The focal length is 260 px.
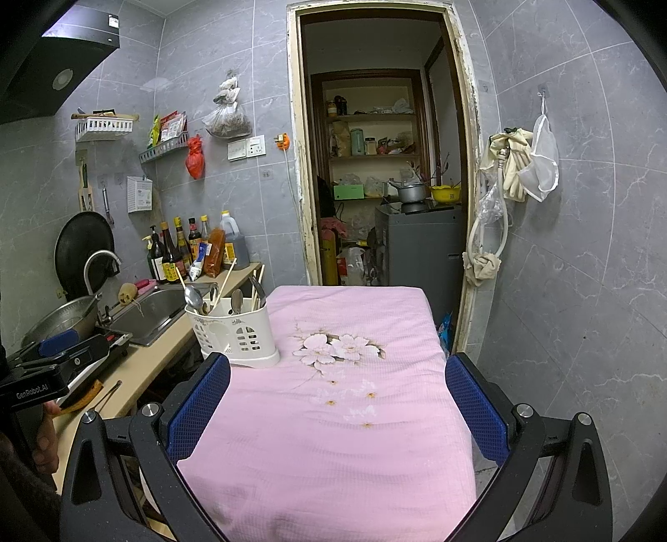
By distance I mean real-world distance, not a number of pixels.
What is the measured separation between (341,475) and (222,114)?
1.13 metres

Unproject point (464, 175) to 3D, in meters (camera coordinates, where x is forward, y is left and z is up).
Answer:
(0.946, -0.562, 0.458)

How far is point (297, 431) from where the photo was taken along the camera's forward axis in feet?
1.07

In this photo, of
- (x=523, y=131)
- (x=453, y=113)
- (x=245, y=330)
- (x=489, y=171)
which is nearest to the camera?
(x=245, y=330)

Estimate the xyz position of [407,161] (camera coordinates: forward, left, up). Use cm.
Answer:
(206.6, -65.2, 107.5)

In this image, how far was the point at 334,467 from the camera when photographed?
0.877ft

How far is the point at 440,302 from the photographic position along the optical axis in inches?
59.39

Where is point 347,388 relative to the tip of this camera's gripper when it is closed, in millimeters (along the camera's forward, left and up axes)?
(279, -20, -146)

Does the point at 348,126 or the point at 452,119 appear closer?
the point at 452,119

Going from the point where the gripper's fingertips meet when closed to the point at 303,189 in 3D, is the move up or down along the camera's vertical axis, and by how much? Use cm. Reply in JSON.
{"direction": "up", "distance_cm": 40.1}

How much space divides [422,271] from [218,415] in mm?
1313

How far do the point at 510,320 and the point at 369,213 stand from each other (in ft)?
5.25

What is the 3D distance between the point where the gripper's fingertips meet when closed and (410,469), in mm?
256

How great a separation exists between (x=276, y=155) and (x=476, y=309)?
111.0 cm

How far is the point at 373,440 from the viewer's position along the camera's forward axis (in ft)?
1.00

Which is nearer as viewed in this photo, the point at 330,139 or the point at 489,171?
the point at 489,171

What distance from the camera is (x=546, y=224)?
1.934ft

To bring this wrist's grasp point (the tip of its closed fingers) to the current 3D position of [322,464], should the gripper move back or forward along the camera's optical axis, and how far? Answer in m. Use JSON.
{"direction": "forward", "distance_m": 0.143}

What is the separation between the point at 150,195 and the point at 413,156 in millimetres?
2027

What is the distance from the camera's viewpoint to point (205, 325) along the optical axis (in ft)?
1.47

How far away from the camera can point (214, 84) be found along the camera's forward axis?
792 mm

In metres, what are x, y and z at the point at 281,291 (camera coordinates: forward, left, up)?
(0.799, 0.170, -0.032)

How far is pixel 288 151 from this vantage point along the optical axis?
2.984ft

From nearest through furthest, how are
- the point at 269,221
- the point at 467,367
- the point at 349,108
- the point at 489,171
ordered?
the point at 467,367, the point at 489,171, the point at 269,221, the point at 349,108

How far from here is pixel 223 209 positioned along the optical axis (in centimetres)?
102.2

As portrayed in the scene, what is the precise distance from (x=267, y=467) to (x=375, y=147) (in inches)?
90.73
